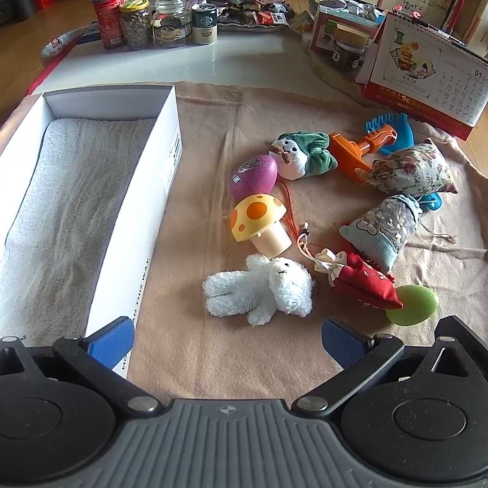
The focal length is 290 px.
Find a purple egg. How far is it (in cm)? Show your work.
Position in the image: (256, 177)
Endpoints: (229, 184), (277, 170)
Apparent size = √((277 − 229)² + (184 − 170)²) = 50 px
True size ≈ 6.0 cm
Depth = focal length × true size / apparent size = 290 × 6.0 / 50 = 34.8 cm
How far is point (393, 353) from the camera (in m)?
0.077
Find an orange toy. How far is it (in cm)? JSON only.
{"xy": [348, 152], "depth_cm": 36.3}
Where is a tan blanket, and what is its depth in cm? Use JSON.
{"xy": [187, 352], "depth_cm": 29.1}
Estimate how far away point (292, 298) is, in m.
0.277
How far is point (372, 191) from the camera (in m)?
0.376
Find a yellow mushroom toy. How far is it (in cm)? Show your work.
Position in the image: (256, 217)
Endpoints: (254, 195), (264, 255)
Apparent size = √((264 − 254)² + (255 − 195)²) = 61 px
True size ≈ 6.6 cm
Depth = focal length × true size / apparent size = 290 × 6.6 / 61 = 31.4 cm
